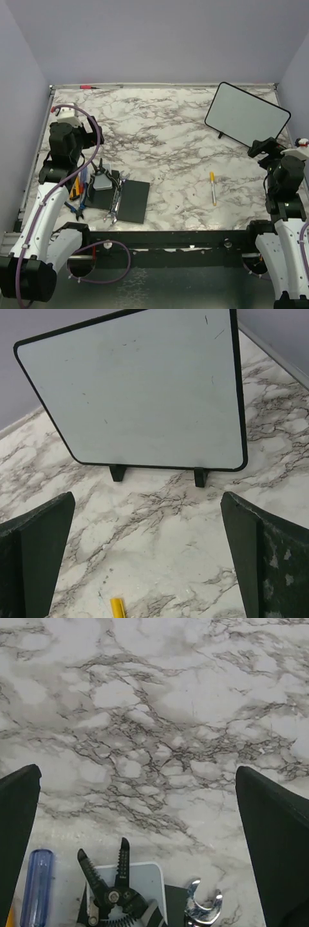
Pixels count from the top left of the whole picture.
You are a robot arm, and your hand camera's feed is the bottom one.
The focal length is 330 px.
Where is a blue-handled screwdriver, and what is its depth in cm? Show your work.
Pixel: (37, 887)
Edges: (24, 887), (51, 891)
Size in the image = √((51 − 24)² + (891 − 887)²) = 27 px
Physical size ≈ 2.5 cm
Depth = focal length × physical size ÷ size in the image = 330 × 2.5 ÷ 27 = 30.6 cm
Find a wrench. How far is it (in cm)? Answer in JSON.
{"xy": [203, 915], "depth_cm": 33.4}
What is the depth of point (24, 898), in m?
0.305
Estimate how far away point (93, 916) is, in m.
0.273
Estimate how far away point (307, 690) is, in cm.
47.7
